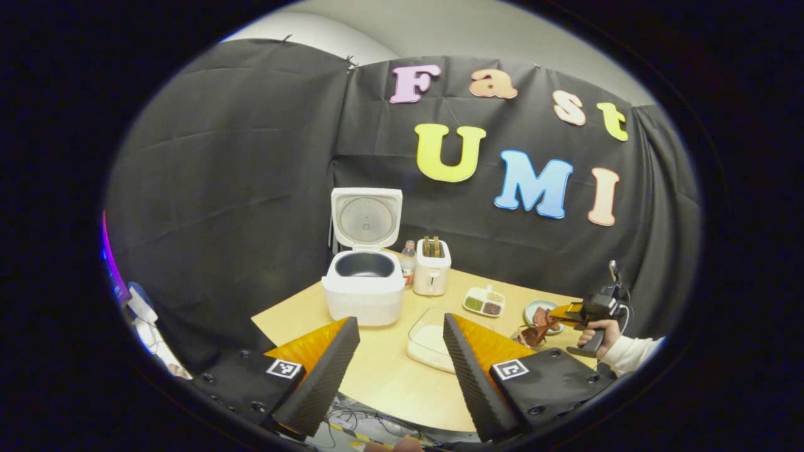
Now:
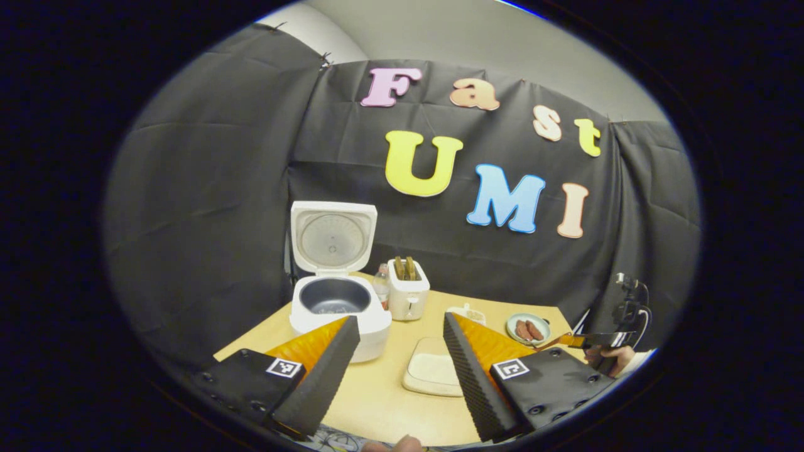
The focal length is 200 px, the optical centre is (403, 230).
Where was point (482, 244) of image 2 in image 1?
[510, 228]
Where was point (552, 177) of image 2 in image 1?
[579, 161]
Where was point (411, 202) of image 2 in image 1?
[443, 188]
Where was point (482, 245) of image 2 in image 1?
[511, 229]
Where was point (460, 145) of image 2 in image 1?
[483, 134]
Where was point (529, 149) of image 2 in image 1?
[553, 134]
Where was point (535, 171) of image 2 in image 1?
[561, 156]
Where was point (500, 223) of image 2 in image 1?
[528, 208]
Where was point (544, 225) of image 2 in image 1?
[574, 211]
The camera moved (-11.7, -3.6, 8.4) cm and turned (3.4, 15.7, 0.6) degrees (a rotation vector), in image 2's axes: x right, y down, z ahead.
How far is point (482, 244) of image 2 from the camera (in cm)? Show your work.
Match in image 1: (510, 228)
Lens distortion: too large to triangulate
Depth ≈ 93.8 cm
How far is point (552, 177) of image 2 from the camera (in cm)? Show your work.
Match in image 1: (579, 161)
Lens distortion: too large to triangulate
Depth ≈ 77.3 cm
